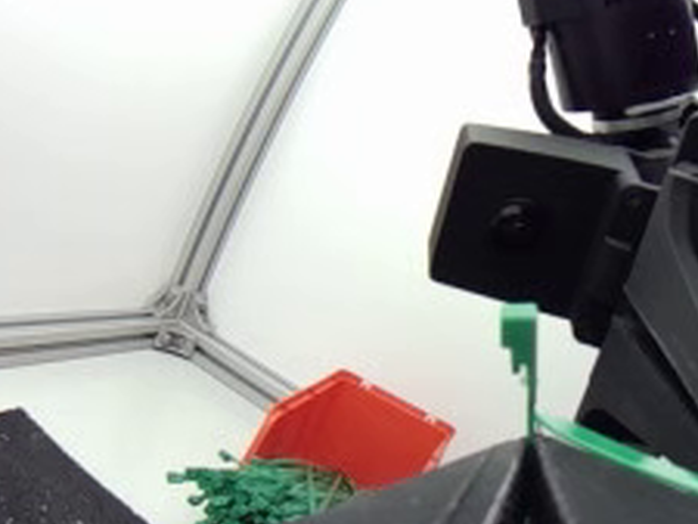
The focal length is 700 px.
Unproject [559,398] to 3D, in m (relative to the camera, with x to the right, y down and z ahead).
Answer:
(0.245, 0.163, 0.793)

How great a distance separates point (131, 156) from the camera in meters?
0.788

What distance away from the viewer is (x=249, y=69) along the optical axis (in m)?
0.892

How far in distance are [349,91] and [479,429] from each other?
460 millimetres

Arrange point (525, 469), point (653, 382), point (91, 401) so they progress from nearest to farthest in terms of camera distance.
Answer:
point (525, 469) < point (653, 382) < point (91, 401)

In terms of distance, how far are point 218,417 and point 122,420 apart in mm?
142

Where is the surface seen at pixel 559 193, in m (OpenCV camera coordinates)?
(0.056, -0.019, 0.182)

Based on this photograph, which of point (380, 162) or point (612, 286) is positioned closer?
point (612, 286)

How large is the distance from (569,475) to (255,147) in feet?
2.877

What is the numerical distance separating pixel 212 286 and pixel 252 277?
67mm

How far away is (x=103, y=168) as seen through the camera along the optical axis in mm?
754

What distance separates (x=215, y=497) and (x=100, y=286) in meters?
0.434

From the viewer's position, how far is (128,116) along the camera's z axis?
2.458ft

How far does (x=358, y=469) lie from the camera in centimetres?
71.8

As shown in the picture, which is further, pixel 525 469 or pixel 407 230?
pixel 407 230

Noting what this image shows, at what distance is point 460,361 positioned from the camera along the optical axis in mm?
842

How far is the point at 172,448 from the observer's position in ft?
2.282

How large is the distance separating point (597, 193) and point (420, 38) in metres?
0.737

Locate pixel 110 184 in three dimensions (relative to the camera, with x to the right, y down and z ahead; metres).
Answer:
(-0.278, -0.086, 0.777)

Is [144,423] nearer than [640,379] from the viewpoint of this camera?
No

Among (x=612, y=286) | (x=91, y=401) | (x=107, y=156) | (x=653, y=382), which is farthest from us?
(x=107, y=156)

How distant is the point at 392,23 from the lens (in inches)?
34.71

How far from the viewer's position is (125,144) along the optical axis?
76.6cm
